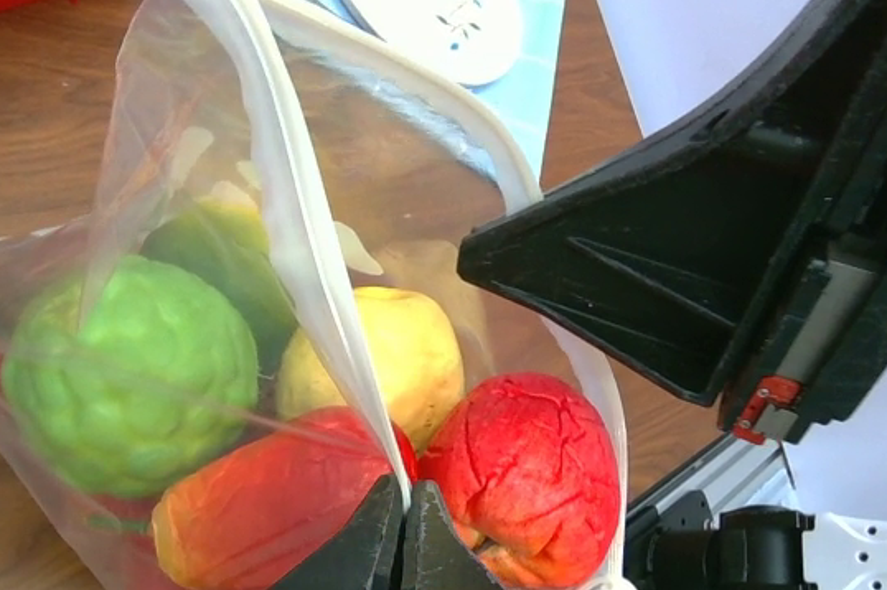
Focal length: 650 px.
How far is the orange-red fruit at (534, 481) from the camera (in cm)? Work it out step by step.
True span ≈ 6.2 cm
Opposite edges: (462, 404), (605, 555)
Span in pixels = √((605 - 462)² + (555 - 404)²) = 208 px
Depth = focal length · true span / span in pixels = 650 · 6.2 / 208 = 19.4 cm
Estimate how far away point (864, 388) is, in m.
0.131
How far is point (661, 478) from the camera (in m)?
0.612
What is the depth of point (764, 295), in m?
0.139
